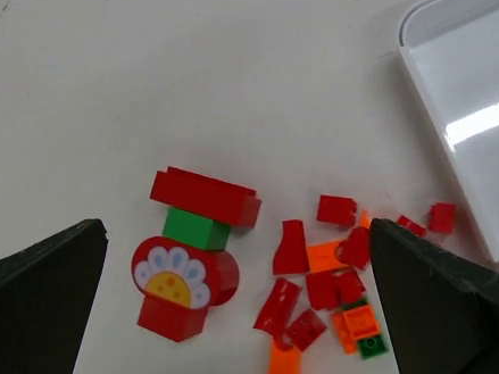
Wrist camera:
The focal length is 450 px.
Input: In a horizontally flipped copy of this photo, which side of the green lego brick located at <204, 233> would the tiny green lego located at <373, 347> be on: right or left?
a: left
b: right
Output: a
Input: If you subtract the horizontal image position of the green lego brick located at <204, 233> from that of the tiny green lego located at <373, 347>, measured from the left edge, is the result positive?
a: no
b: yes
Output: b
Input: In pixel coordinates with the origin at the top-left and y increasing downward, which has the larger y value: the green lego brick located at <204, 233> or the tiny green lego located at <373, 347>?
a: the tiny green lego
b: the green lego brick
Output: a
